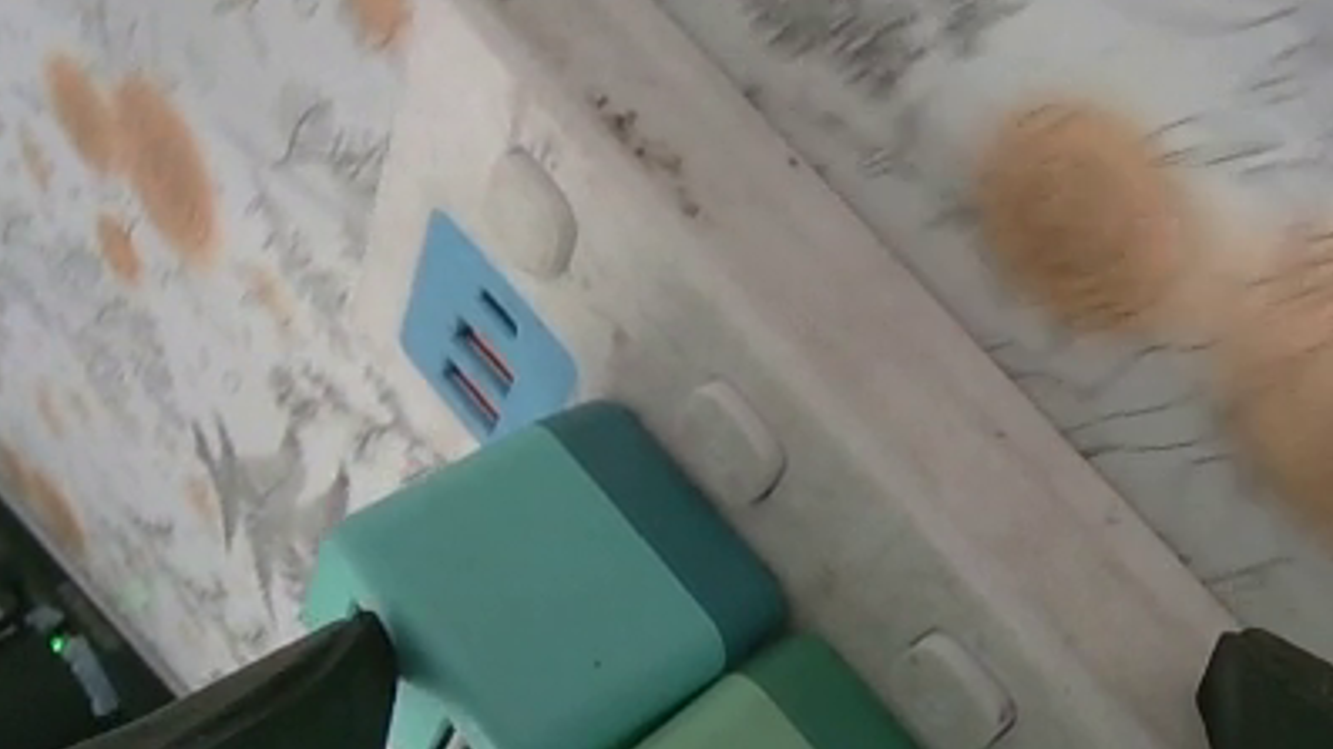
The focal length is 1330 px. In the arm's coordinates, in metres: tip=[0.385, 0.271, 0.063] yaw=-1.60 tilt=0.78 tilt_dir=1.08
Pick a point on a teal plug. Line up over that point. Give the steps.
Teal plug: at (559, 589)
Going straight down, the gripper lands at: (881, 590)
Gap right in the image: about -0.027 m
Gap up in the image: about 0.001 m
Image right, in the arm's axes = (cos(yaw), sin(yaw)) = (cos(-1.60), sin(-1.60)) = (-0.029, -1.000)
Image up, in the arm's axes = (-sin(yaw), cos(yaw)) = (1.000, -0.029)
Move = gap right * image right + gap up * image up = -0.027 * (-0.029, -1.000) + 0.001 * (1.000, -0.029) = (0.002, 0.027) m
New position = tip + move = (0.385, 0.271) + (0.002, 0.027) = (0.387, 0.298) m
Distance to move = sqrt(0.002^2 + 0.027^2) = 0.027 m
Lined up already (within 0.02 m)? 0.027 >= 0.02, so no
